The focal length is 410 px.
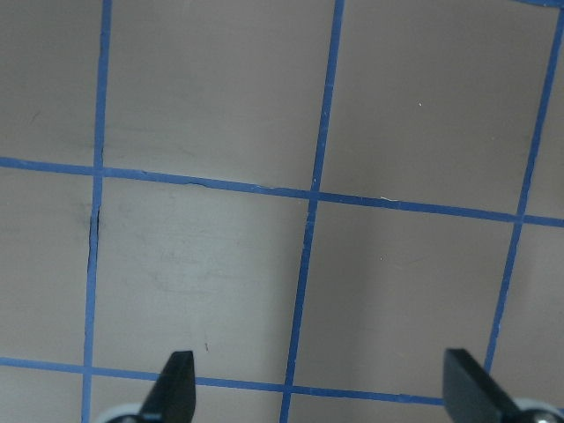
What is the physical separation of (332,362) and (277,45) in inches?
14.61

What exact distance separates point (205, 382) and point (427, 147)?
0.380 m

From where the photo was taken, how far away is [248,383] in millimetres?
494

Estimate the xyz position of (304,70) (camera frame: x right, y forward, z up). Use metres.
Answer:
(0.020, 0.440, 0.151)

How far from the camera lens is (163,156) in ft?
1.475

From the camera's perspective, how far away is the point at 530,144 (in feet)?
1.507

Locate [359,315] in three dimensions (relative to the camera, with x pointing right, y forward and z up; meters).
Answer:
(0.087, 0.485, -0.124)

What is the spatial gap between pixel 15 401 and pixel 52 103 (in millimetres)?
358

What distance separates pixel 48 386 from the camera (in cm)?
48.7

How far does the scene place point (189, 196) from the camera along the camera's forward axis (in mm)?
457

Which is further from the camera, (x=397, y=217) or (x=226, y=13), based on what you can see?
(x=397, y=217)

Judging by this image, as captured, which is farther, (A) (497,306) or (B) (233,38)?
(A) (497,306)

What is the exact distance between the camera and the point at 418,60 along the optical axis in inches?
17.38

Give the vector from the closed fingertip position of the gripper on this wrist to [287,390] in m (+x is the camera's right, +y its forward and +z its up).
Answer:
(-0.010, 0.337, -0.161)

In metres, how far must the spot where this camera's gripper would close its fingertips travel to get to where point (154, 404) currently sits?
0.069

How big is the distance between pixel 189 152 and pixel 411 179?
0.250 meters

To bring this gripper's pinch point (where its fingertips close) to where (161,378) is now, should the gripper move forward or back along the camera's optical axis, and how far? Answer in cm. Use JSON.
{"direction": "back", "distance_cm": 3.6}

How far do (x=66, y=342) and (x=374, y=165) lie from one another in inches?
16.32

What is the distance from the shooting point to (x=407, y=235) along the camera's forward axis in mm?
471

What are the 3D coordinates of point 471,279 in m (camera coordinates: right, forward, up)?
(0.220, 0.482, -0.082)

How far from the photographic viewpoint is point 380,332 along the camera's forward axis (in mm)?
489

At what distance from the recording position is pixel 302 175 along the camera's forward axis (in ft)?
1.500

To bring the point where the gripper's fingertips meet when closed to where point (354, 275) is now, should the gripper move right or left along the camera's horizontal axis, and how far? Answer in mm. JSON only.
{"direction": "right", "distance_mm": 69}

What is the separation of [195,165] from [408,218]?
249 mm

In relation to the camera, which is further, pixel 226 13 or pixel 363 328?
pixel 363 328
